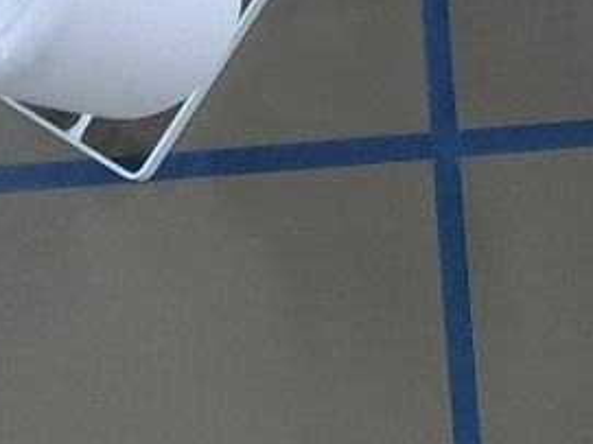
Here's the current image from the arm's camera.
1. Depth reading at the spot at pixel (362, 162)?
37.1 cm.
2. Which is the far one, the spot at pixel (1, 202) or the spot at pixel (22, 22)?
The spot at pixel (1, 202) is the farther one.
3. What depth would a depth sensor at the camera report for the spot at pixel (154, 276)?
Roughly 37.4 cm from the viewpoint.
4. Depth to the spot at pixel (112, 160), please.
I'd say 37.6 cm.
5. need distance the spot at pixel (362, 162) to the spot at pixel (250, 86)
I get 5.0 cm.
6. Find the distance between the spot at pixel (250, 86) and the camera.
Estimated at 37.5 cm.
